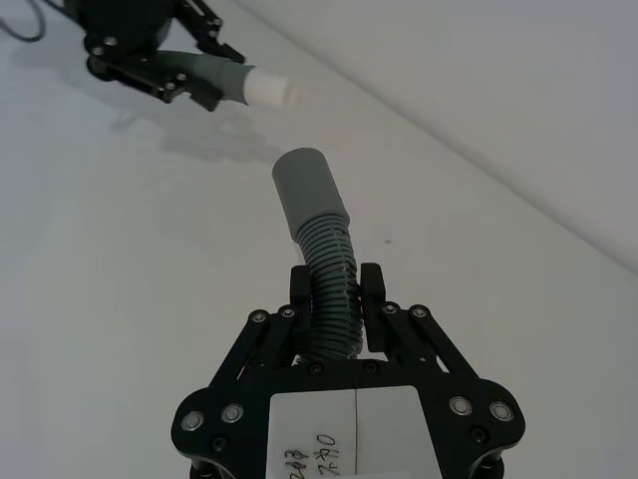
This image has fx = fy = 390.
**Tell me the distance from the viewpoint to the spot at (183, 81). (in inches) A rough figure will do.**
9 in

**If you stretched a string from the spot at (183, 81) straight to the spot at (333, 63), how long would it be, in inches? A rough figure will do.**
11 in

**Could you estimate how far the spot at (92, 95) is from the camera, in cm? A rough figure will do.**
37 cm

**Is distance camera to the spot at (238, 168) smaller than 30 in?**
Yes

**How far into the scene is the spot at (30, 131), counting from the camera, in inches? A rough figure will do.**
13 in

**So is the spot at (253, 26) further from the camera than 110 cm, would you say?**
No

